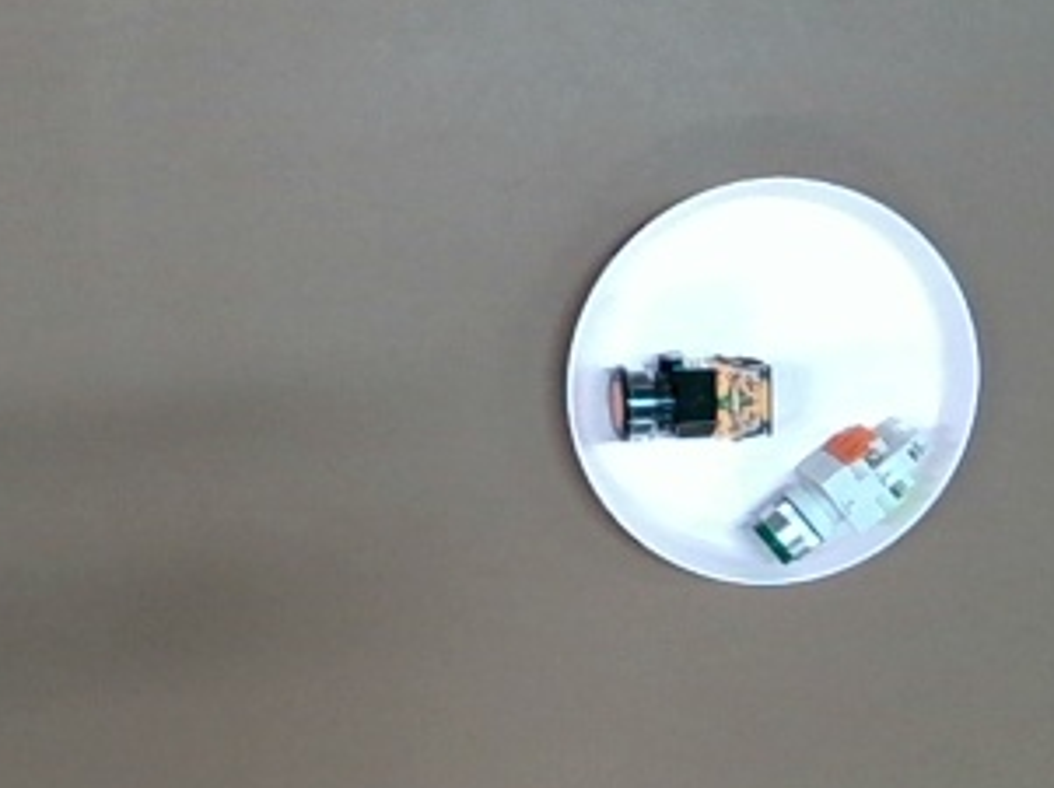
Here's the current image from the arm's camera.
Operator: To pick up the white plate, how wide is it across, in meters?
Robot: 0.186m.
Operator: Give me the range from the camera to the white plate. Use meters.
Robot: 0.617m.
